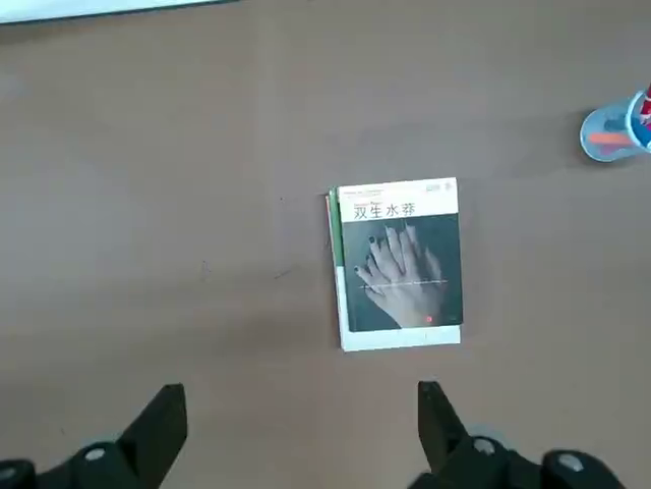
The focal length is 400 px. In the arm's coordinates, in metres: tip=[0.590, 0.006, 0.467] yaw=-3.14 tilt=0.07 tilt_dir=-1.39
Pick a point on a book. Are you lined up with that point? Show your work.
Book: at (394, 231)
Spot straight below the gripper: (326, 267)
Offset right in the picture ≈ 0.097 m
Offset up in the picture ≈ 0.057 m
Picture right, in the arm's axes = (cos(yaw), sin(yaw)) = (cos(-3.14), sin(-3.14)) = (-1.000, -0.002)
Picture up, in the arm's axes = (-sin(yaw), cos(yaw)) = (0.002, -1.000)
Move = offset right × picture right + offset up × picture up = 0.097 × (-1.000, -0.002) + 0.057 × (0.002, -1.000) = (-0.097, -0.057) m
Target = tip + move = (0.590, 0.006) + (-0.097, -0.057) = (0.493, -0.051) m
Distance to move = √((-0.097)² + (-0.057)²) = 0.113 m
Lined up (within 0.02 m)? 0.113 ≥ 0.02, so no
